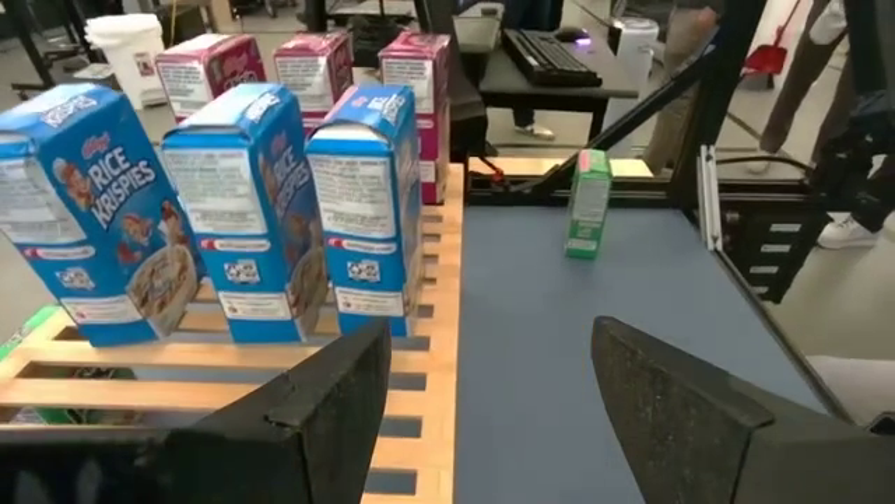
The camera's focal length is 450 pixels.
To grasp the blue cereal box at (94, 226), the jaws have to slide left.
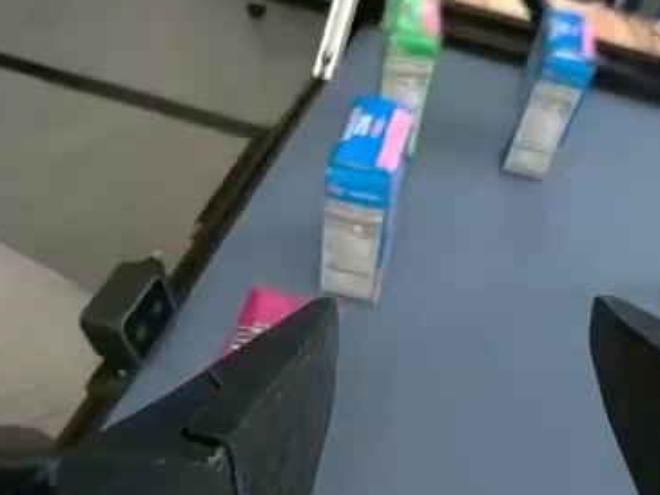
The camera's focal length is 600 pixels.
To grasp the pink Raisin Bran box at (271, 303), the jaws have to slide left.
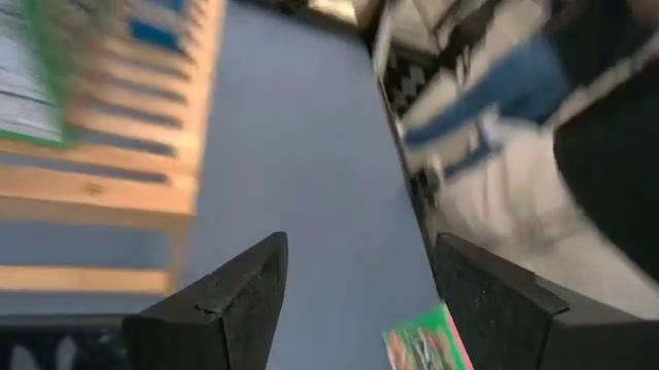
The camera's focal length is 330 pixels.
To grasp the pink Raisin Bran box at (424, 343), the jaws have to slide right.
